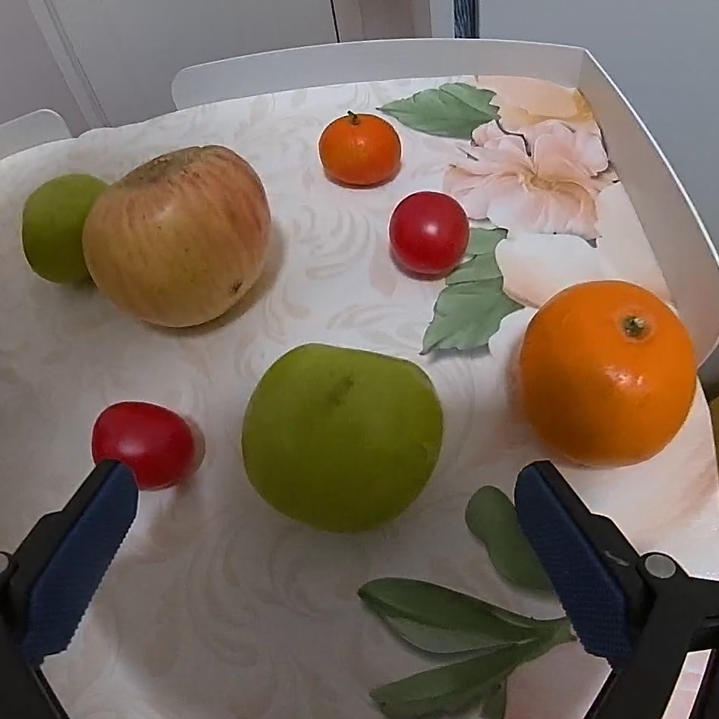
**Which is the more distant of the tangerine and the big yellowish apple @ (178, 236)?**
the tangerine

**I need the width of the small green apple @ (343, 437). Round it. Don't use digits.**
five centimetres

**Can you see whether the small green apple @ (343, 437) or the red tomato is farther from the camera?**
the red tomato

